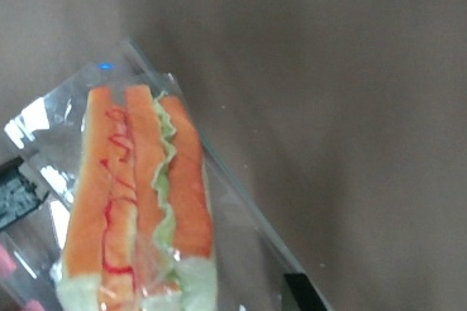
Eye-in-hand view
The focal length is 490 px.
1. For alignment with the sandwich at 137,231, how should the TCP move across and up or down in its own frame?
Left: 0.1in / up: 0.6in
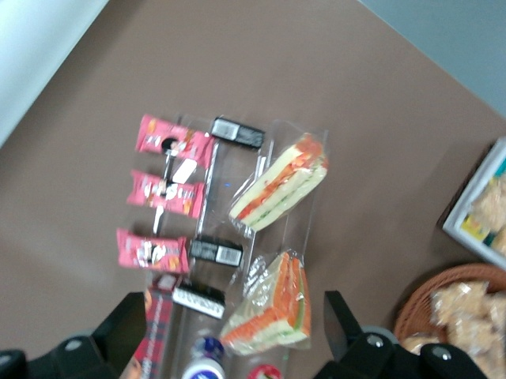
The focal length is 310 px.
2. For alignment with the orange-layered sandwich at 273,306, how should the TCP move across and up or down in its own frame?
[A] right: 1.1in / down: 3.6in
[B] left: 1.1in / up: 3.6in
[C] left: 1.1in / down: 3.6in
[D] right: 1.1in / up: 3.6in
[A] right: 1.1in / down: 3.6in
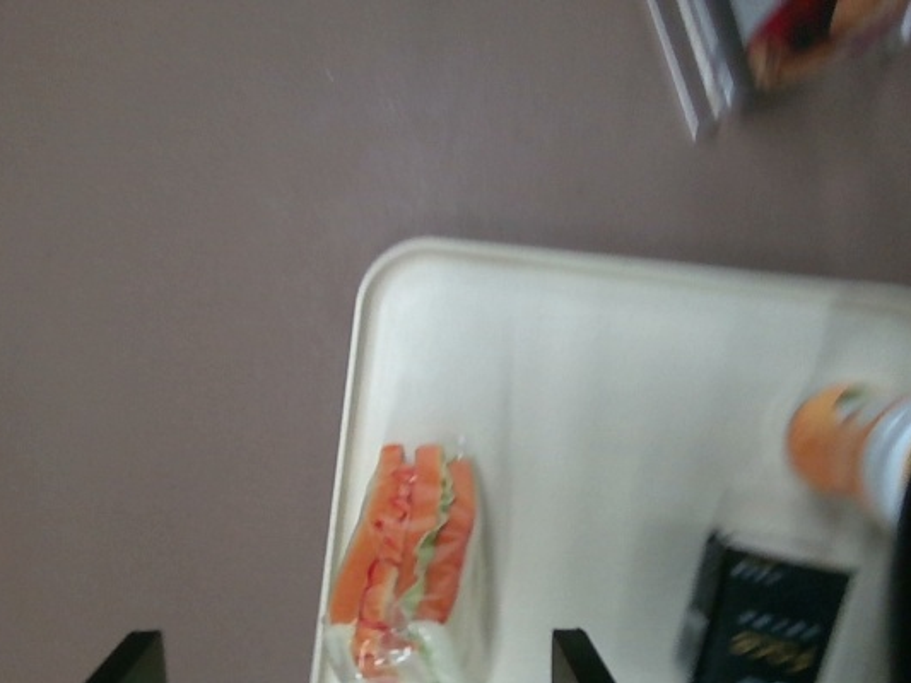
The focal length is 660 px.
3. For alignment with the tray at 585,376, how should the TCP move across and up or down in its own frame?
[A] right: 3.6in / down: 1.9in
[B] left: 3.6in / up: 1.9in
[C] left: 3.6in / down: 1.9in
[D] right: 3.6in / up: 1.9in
[D] right: 3.6in / up: 1.9in
